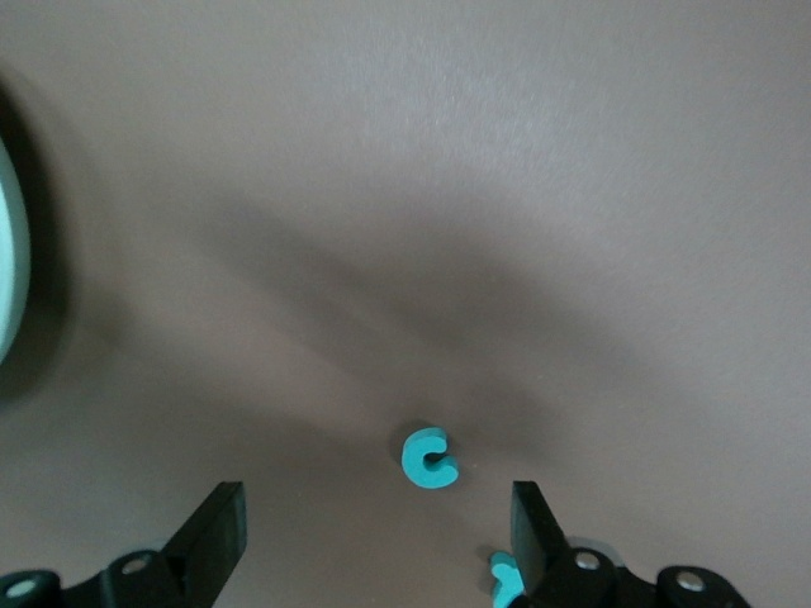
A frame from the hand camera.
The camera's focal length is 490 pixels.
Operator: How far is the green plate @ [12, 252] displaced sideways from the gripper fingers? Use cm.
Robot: Close to 13.5 cm left.
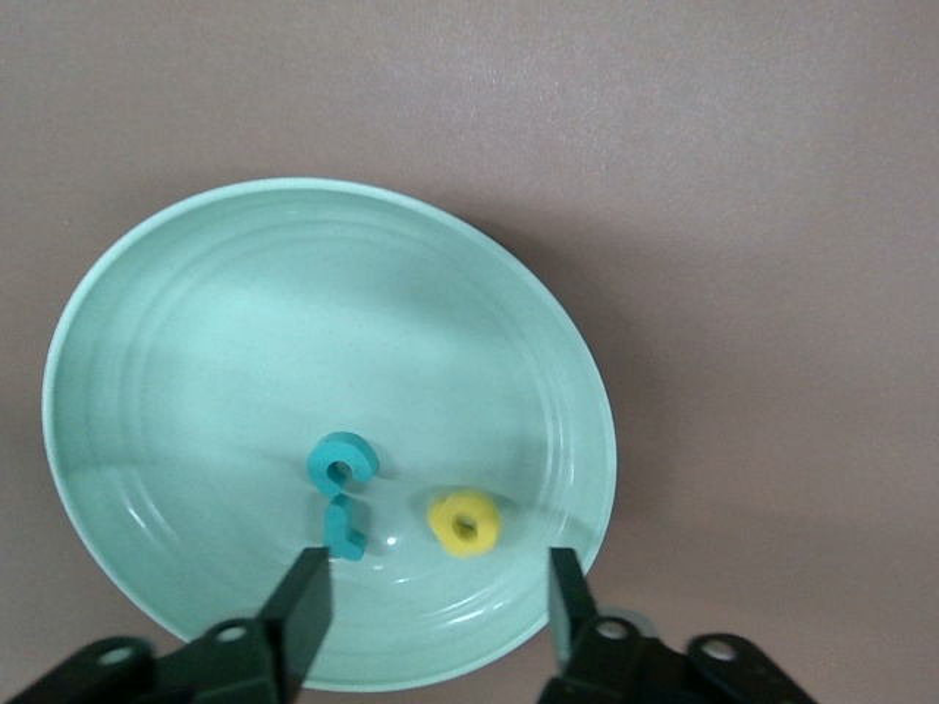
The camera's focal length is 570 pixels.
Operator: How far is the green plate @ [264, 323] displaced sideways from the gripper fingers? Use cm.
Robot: Close to 6.5 cm left.
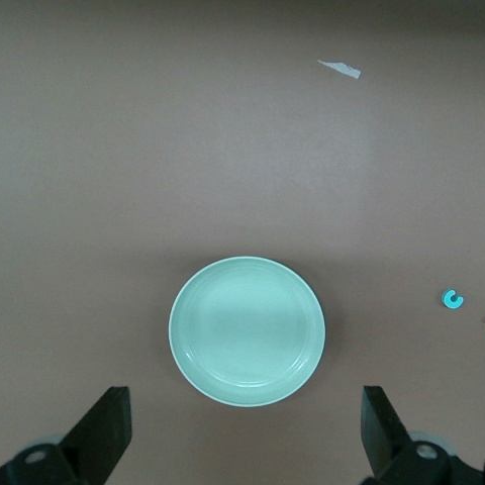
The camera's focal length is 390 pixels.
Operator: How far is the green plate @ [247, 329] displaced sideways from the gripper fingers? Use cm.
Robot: Close to 2.3 cm left.
